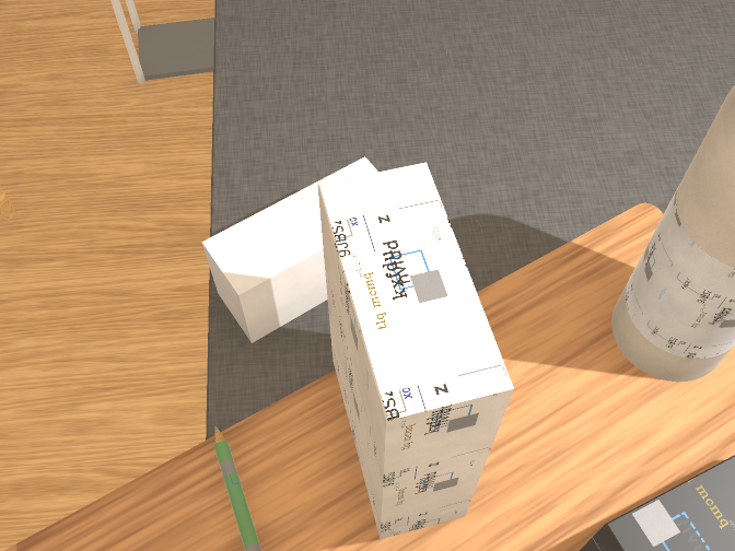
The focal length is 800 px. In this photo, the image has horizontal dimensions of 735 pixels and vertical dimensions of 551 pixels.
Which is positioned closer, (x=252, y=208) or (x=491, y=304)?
(x=491, y=304)

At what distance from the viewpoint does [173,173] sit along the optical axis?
5.240ft

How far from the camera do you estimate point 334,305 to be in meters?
0.488

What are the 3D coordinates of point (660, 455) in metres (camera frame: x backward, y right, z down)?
(-0.568, 0.209, 0.129)

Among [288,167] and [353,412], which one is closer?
[353,412]

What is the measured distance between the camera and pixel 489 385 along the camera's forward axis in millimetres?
362

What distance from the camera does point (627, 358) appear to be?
608 mm

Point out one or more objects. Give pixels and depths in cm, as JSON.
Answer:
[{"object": "box", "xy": [409, 347], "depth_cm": 37.2}]

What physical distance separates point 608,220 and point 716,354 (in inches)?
6.36

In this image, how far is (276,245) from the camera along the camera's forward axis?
578 mm

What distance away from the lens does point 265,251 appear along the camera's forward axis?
0.575 meters

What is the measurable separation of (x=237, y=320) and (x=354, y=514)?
6.90 inches

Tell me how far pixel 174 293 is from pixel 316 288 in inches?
35.16

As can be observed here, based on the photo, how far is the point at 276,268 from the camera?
0.567m

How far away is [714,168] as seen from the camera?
43.9cm

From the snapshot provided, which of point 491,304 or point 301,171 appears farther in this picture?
point 301,171

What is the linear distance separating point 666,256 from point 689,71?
0.343 meters

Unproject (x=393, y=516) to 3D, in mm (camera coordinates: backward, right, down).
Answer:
(-496, 16, 150)
